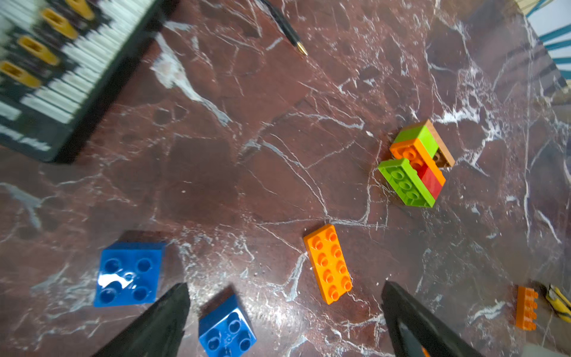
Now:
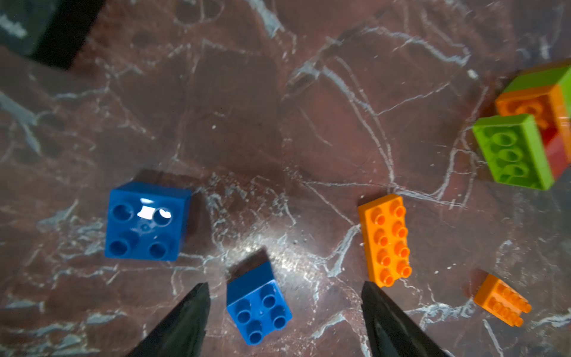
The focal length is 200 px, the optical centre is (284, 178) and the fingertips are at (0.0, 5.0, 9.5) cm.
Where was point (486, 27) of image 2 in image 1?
[371, 104]
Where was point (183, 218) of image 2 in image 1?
[160, 265]
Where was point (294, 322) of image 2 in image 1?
[262, 349]
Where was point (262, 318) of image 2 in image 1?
[230, 344]
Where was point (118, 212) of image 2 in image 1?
[109, 266]
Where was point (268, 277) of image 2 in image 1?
[234, 307]
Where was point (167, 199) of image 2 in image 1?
[146, 251]
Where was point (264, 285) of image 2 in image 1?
[230, 313]
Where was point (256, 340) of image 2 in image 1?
out of view
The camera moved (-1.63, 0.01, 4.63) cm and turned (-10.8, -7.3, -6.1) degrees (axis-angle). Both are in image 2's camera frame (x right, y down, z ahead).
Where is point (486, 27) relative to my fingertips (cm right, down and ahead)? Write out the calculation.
Same point in image 1: (371, 104)
Lens distortion: small
Without the rotation = (371, 104) rotated by (10.8, 7.3, 6.1) degrees = (425, 63)
Parallax in x = 425 − 486 = -61 px
Pixels from centre = 425 − 284 = 141 px
Depth = (focal length × move right − pixels from centre × move ahead) ÷ parallax = (200 × (-1.63) − 141 × 4.63) ÷ (-61) = (-326 − 652.83) ÷ (-61) = -978.83 ÷ (-61) = 16.0 cm
Right of the camera ≈ 16.2 cm
Down from the camera ≈ -11.3 cm
Offset = (right, down, depth) − fingertips = (16.2, -11.3, 16.0) − (0.0, 5.0, 9.5) = (16.2, -16.3, 6.5) cm
Between the fingers? no
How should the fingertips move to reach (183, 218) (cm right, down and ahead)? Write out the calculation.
Same point in image 1: (160, 265)
Lens distortion: small, but non-square pixels can throw off triangulation
Estimated depth ≈ 10.4 cm
Right of the camera = (x − centre x) × depth ÷ focal length = (183 − 284) × 10.4 ÷ 200 = -5.3 cm
Down from the camera = (y − centre y) × depth ÷ focal length = (218 − 178) × 10.4 ÷ 200 = 2.1 cm
Offset = (right, down, depth) − fingertips = (-5.3, 2.1, 10.4) − (0.0, 5.0, 9.5) = (-5.3, -2.9, 0.9) cm
Between the fingers? no
